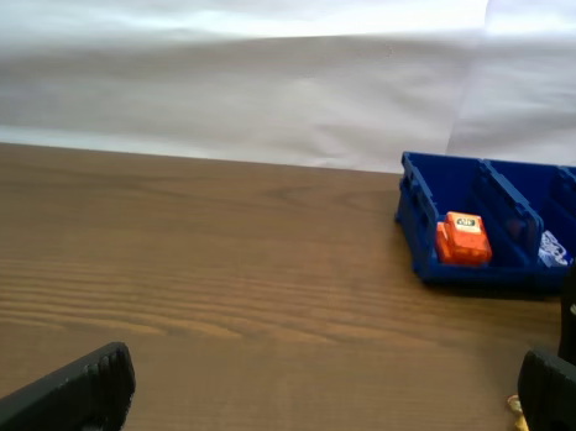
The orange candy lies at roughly 39 centimetres from the camera.
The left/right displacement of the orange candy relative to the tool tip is 13 centimetres right.
